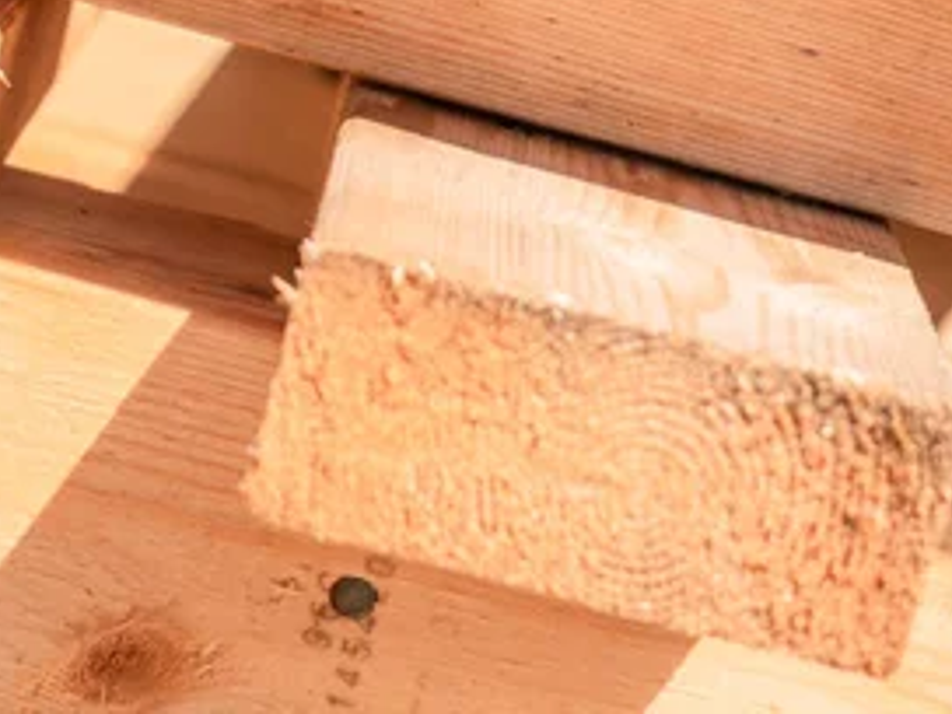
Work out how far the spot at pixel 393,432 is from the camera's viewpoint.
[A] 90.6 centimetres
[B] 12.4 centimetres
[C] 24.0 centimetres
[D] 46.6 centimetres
[D] 46.6 centimetres
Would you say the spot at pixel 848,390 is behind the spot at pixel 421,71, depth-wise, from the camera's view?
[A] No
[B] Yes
[A] No
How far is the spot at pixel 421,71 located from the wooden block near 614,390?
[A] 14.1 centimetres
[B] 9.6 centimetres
[B] 9.6 centimetres
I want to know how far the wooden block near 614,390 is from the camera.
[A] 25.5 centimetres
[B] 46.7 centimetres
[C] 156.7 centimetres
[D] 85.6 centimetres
[B] 46.7 centimetres
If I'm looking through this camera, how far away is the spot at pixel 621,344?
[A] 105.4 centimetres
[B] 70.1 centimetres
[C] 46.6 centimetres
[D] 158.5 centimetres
[C] 46.6 centimetres
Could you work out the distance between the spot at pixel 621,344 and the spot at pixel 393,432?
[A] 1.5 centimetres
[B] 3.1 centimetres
[B] 3.1 centimetres
